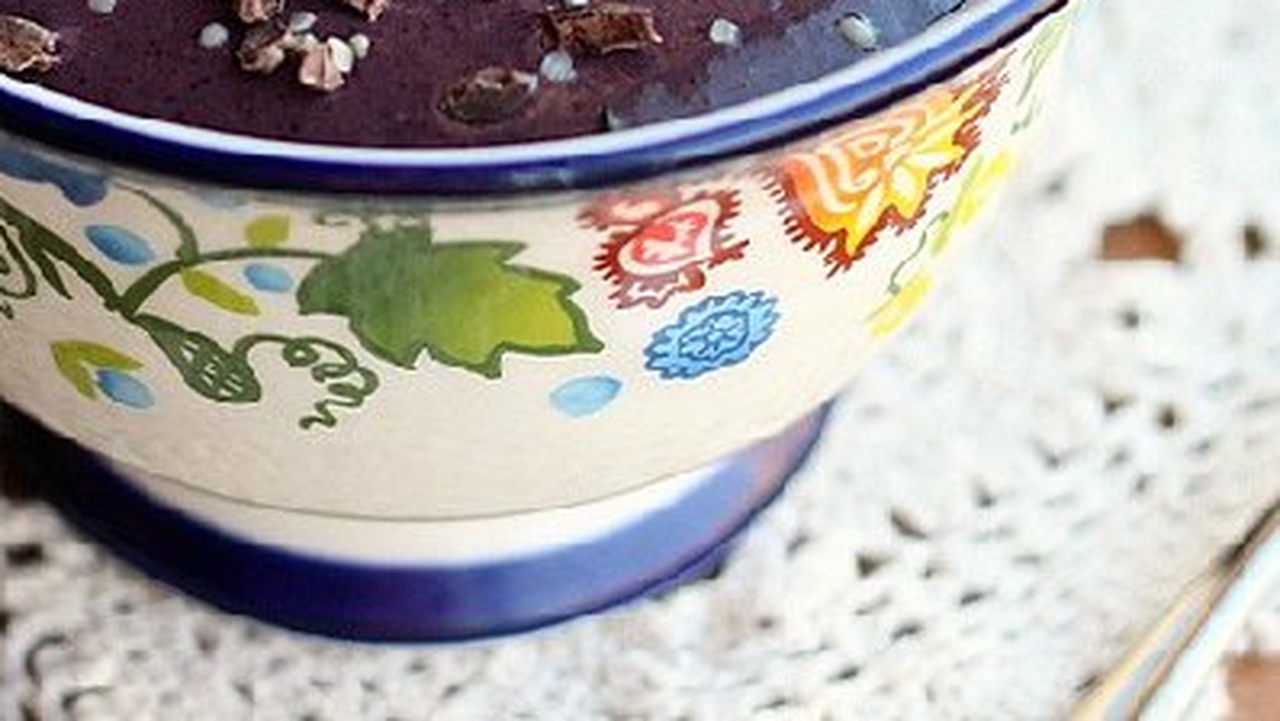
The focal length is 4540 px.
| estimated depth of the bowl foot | 43.1 centimeters. |
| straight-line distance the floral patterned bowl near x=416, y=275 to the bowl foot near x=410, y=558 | 6.4 centimeters. |
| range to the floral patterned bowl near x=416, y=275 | 37.6 centimeters. |
